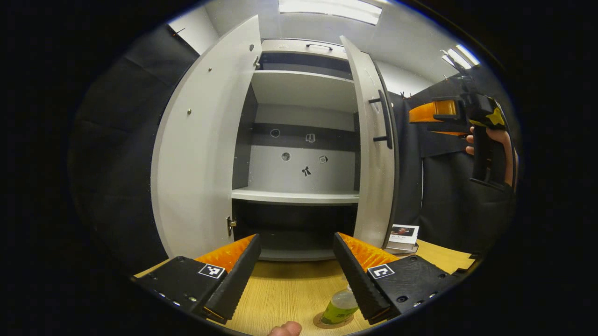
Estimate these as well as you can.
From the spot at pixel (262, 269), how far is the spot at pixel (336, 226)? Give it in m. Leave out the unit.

0.39

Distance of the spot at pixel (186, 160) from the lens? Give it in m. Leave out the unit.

0.15

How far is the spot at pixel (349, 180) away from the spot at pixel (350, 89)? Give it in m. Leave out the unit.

0.45

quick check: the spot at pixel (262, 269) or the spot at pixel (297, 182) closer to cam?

spot at pixel (262, 269)

